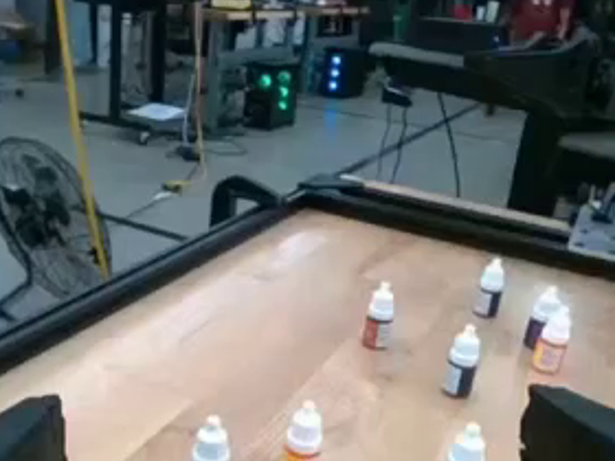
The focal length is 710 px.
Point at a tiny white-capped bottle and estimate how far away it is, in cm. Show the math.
Location: (464, 356)
Edge pixels: (458, 397), (468, 325)
Span in pixels = √((468 − 458)² + (397 − 325)²) = 73 px
Physical span ≈ 4.8 cm
Distance from the camera = focal length × physical span ÷ span in pixels = 710 × 4.8 ÷ 73 = 46.7 cm
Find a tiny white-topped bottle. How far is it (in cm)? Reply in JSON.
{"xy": [493, 277], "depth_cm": 58.8}
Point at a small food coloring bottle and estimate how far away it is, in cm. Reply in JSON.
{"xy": [302, 437], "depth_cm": 36.1}
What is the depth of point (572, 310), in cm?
61.2
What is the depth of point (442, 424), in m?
0.439
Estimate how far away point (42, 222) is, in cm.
210.0
